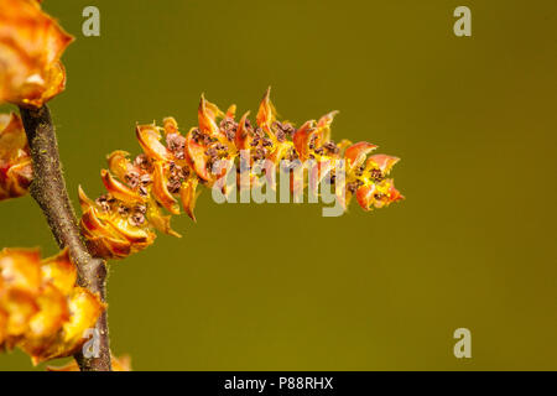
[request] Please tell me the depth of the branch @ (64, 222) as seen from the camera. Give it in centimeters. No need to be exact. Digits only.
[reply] 5
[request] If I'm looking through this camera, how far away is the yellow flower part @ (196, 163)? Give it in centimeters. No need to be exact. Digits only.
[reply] 5
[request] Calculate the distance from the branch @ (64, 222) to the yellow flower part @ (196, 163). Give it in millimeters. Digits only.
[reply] 7
